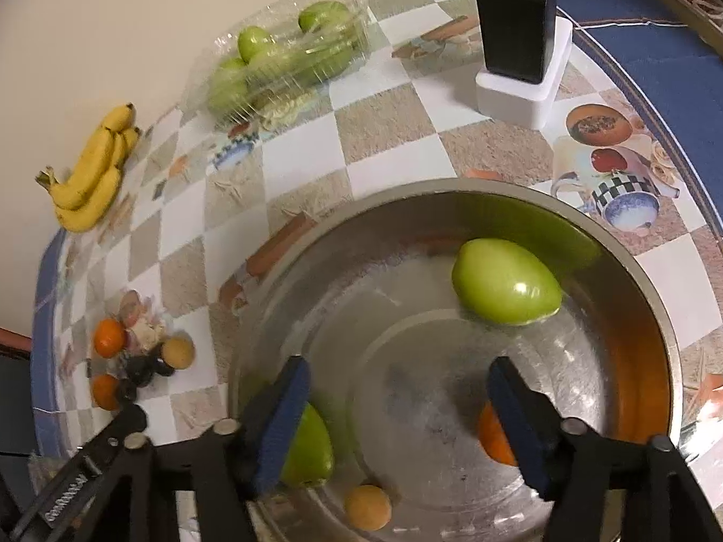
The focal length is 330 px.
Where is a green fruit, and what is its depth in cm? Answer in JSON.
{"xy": [506, 282], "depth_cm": 14.4}
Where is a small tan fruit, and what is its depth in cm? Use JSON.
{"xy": [367, 508], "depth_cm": 14.0}
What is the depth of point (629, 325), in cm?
13.0
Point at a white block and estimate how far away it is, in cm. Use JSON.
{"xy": [516, 98], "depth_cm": 17.1}
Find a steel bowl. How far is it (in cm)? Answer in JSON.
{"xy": [661, 317], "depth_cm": 11.4}
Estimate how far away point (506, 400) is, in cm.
9.1
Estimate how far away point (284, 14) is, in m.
0.252
